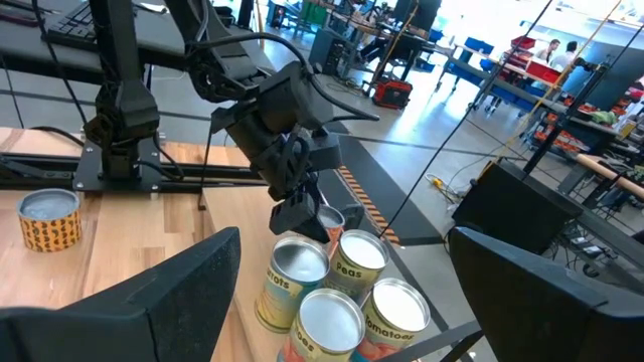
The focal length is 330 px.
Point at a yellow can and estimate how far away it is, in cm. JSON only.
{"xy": [47, 207], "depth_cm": 43.0}
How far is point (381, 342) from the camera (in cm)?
35.3
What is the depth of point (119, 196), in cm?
55.3
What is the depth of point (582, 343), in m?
0.060
